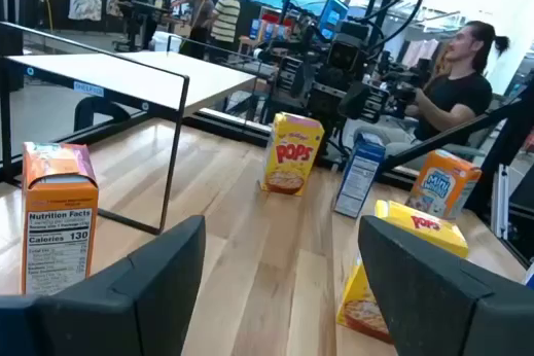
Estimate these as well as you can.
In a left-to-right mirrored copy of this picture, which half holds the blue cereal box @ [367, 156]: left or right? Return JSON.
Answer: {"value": "left"}
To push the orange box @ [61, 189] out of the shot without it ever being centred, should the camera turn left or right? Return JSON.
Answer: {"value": "right"}
